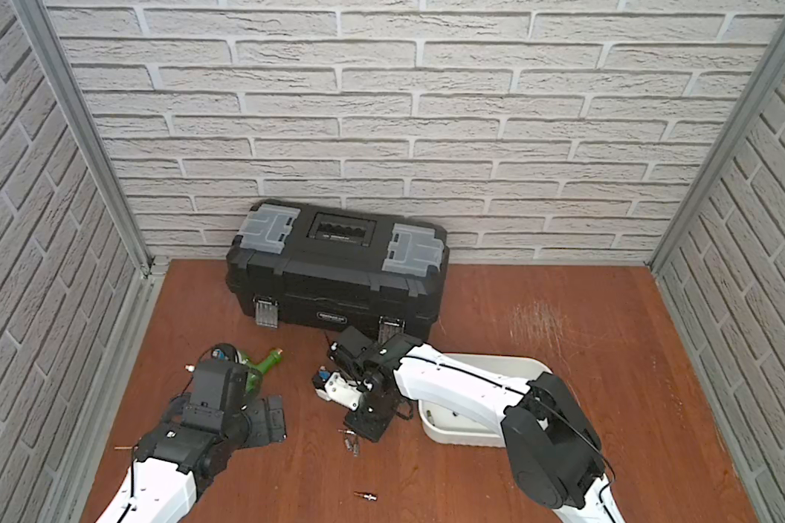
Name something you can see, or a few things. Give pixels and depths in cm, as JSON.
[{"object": "black plastic toolbox", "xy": [312, 266], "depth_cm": 98.5}]
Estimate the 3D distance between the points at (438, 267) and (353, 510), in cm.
44.6
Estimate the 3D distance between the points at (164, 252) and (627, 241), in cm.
106.3
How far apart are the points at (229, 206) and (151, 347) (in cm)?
33.5
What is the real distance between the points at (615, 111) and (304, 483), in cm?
86.2
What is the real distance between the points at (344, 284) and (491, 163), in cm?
38.6
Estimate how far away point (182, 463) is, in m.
0.55
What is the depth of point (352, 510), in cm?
87.6
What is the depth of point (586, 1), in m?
0.84
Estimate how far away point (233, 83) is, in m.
0.94
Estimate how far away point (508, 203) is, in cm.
114.4
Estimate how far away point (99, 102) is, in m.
0.97
